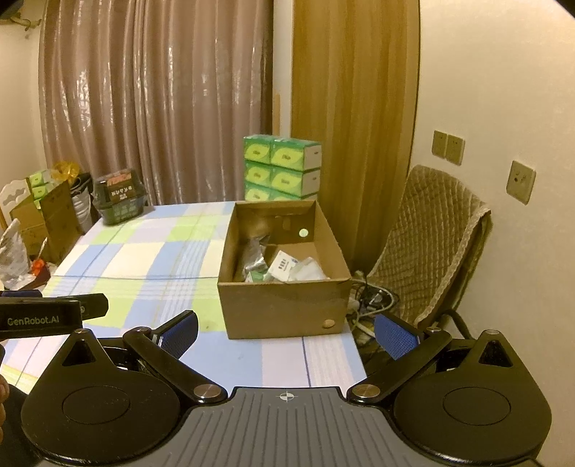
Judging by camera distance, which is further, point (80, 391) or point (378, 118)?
point (378, 118)

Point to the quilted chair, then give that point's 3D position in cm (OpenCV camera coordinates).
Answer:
(431, 236), at (47.6, 0.6, 80.5)

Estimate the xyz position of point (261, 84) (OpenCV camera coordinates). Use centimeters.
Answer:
(-16.2, -94.0, 151.7)

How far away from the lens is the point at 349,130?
0.941m

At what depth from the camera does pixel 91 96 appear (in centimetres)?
134.2

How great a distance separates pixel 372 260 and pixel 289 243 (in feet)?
2.127

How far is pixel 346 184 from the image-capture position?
1.041 meters

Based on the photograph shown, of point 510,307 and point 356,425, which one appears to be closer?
point 356,425

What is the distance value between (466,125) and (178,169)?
1674 millimetres

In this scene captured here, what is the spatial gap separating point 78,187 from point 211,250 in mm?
1380

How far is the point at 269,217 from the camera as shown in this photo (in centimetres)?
70.4

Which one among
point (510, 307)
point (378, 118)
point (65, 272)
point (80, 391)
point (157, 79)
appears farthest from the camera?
point (157, 79)

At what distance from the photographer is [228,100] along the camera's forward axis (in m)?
1.565

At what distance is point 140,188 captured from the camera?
2.859 feet

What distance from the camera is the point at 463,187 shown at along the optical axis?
671 millimetres

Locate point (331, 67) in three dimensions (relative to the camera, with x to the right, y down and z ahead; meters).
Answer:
(0.153, -0.589, 0.818)

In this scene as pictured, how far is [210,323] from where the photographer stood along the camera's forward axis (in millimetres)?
491

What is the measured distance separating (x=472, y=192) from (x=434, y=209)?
0.153 metres
